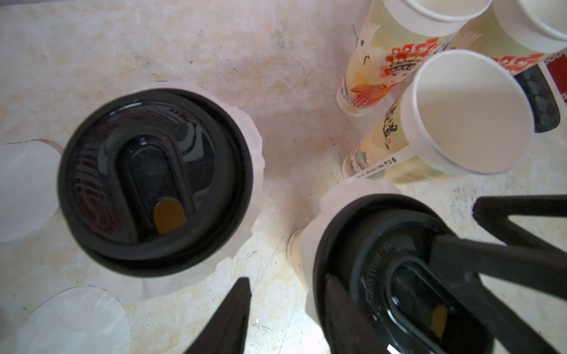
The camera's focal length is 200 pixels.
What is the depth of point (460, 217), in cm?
29.8
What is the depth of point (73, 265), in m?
0.240
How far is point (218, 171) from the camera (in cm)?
9.0
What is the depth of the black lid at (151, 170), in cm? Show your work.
Physical span ≈ 7.9 cm
Endpoints: (125, 96), (186, 268)
Span in the image = √((186 - 125)² + (268 - 96)²) = 182 px
Distance from the camera = focal length · physical span / span in the image = 200 · 7.9 / 182 = 8.7 cm
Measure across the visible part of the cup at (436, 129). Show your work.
Physical span ≈ 7.8 cm
Endpoints: (430, 58), (440, 175)
Span in the image = √((440 - 430)² + (175 - 58)²) = 117 px
